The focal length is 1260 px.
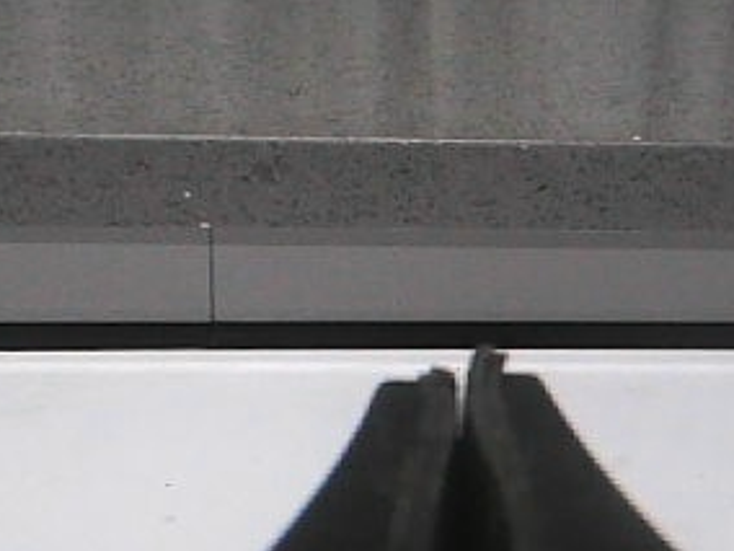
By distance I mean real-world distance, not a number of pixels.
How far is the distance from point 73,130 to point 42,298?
7.9 centimetres

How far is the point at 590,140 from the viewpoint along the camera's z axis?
51.1 cm

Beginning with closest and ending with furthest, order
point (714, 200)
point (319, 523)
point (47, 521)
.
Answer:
point (319, 523) → point (47, 521) → point (714, 200)

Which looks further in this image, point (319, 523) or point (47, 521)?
point (47, 521)

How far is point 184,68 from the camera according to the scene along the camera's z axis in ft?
1.956

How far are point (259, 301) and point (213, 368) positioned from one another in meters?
0.034

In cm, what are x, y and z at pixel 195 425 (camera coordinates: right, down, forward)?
(-6.5, 5.7, 50.0)

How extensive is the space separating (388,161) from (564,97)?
0.104 metres

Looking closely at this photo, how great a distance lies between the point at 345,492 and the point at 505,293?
450mm

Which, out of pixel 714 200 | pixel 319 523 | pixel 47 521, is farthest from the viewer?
pixel 714 200

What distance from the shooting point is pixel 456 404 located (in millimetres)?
119

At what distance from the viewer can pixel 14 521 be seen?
448 mm

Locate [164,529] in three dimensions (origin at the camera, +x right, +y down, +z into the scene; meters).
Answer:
(-0.067, 0.084, 0.442)

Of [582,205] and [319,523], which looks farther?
[582,205]

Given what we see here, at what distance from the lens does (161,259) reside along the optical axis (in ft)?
1.762

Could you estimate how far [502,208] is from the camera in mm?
520

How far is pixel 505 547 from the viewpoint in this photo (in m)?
0.090

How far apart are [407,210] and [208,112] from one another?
95 millimetres

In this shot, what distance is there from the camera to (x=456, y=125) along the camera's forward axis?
0.526m

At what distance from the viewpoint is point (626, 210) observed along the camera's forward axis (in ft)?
1.703

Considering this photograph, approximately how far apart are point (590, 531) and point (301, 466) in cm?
39.2

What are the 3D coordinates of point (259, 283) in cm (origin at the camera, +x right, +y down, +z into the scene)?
(-4.5, 0.3, 54.3)
